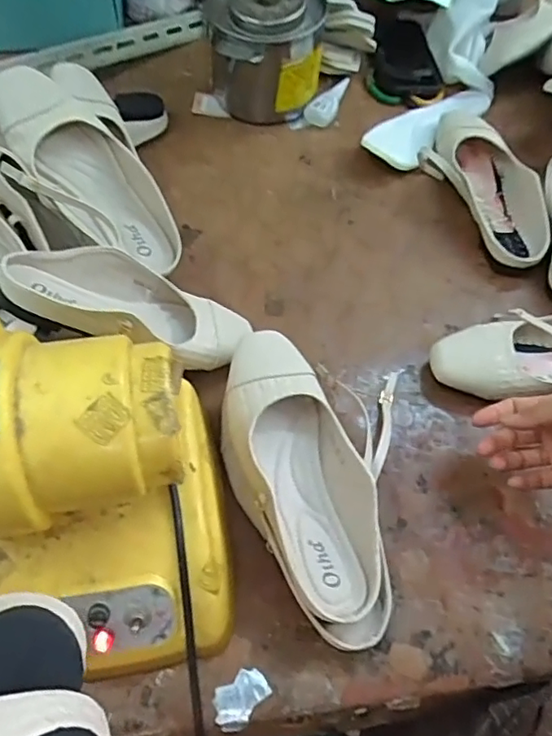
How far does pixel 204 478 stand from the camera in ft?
1.414

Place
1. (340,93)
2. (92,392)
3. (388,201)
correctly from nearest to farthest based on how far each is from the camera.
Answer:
1. (92,392)
2. (388,201)
3. (340,93)

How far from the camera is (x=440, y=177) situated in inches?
26.29

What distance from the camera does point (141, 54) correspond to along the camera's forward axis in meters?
0.795

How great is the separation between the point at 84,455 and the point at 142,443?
33 mm

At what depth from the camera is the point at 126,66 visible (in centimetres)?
77.3

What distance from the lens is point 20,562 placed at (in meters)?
0.390

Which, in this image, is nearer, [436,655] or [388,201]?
[436,655]

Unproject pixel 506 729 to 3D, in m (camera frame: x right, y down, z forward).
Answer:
(0.167, 0.262, 0.431)

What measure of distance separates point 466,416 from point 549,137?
42.9cm

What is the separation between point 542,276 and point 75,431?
50.0 cm

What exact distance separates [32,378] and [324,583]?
0.258 meters

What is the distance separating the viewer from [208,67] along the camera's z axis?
80.1cm

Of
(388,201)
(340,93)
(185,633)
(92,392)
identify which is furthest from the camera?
(340,93)

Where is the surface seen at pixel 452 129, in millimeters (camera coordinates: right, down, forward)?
(201, -274, 676)

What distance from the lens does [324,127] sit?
0.733 metres

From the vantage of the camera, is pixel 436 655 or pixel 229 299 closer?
pixel 436 655

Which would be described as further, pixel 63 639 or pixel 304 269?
pixel 304 269

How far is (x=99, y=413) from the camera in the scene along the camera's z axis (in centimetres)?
32.0

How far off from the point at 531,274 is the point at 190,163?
16.09 inches

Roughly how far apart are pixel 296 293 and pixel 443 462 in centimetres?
22.5

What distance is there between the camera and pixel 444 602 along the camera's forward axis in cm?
46.7

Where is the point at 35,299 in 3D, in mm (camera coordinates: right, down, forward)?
(-186, -53, 436)
